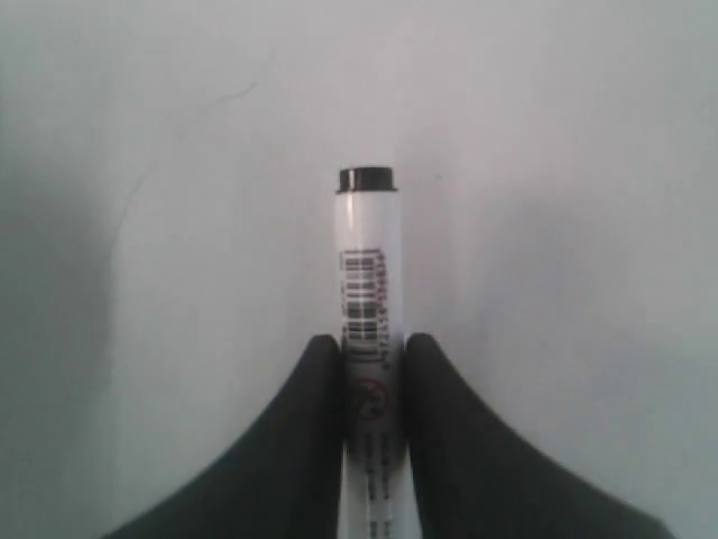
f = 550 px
Input: Camera-wise, point (70, 208) or the white marker located at (369, 282), which is closer?
Output: the white marker located at (369, 282)
Input: what depth is point (414, 122) at
I need it in cm.
Output: 13.3 cm
Input: How far off is point (70, 208) from the white marker located at (369, 282), in cm?
Output: 7.9 cm
Input: Let me know the depth of point (360, 46). I need it in cm.
Output: 13.2 cm
Input: How long would a straight line from point (64, 456) to point (360, 46) be, in cm?
Output: 12.7 cm
Input: Work out how far point (27, 118) is from point (351, 117). I need it in cm.
Output: 7.8 cm
Input: distance from camera to point (551, 137), in cm?
Output: 13.4 cm
Input: Now find how far point (551, 137) is from point (414, 122). I need it in cm.
Output: 3.3 cm
